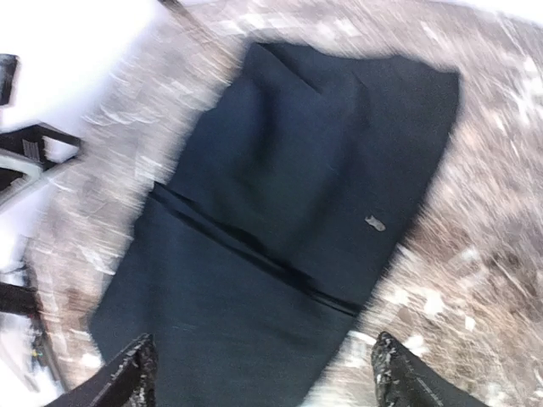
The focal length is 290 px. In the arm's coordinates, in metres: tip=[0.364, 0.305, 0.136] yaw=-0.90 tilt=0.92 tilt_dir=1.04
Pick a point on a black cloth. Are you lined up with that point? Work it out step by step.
Black cloth: pixel (249, 270)
Where the gripper would land, going straight down: (337, 331)
Offset right in the picture ≈ -0.072 m
Offset up in the picture ≈ 0.052 m
Picture right, in the arm's axes = (cos(yaw), sin(yaw)) = (cos(-0.90), sin(-0.90)) = (0.622, -0.783)
Picture up, in the arm's axes = (-sin(yaw), cos(yaw)) = (0.783, 0.622)
Move = offset right · picture right + offset up · picture up = -0.072 · (0.622, -0.783) + 0.052 · (0.783, 0.622) = (-0.004, 0.089) m
New position = tip + move = (0.364, 0.305) + (-0.004, 0.089) = (0.360, 0.394) m
Length of the move = √((-0.004)² + 0.089²) = 0.089 m
Lined up (within 0.02 m)? 0.089 ≥ 0.02, so no
